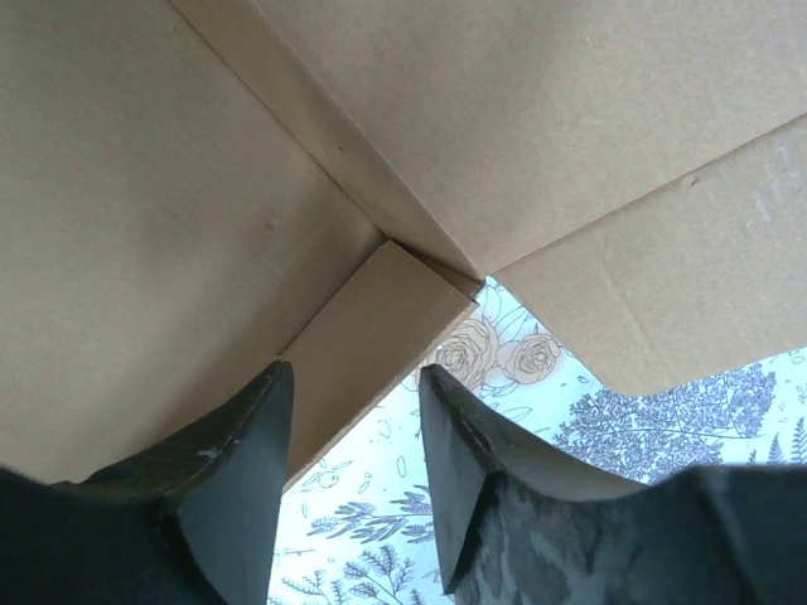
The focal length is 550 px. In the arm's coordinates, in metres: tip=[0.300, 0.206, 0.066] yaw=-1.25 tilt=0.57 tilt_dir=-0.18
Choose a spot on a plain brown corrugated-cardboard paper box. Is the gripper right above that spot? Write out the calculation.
Plain brown corrugated-cardboard paper box: pixel (131, 177)
Where the gripper would land: (308, 299)
Error right in the picture ~ -0.056 m
Error up in the picture ~ 0.048 m
Picture right, in the arm's axes = (cos(yaw), sin(yaw)) = (cos(-1.25), sin(-1.25)) = (0.315, -0.949)
Picture up, in the arm's axes = (-sin(yaw), cos(yaw)) = (0.949, 0.315)
Move = error right * picture right + error up * picture up = -0.056 * (0.315, -0.949) + 0.048 * (0.949, 0.315) = (0.028, 0.068) m
Goal = tip + move = (0.300, 0.206) + (0.028, 0.068) = (0.328, 0.274) m
Distance to move = sqrt(0.028**2 + 0.068**2) = 0.074 m
Lined up (within 0.02 m)? 0.074 >= 0.02, so no
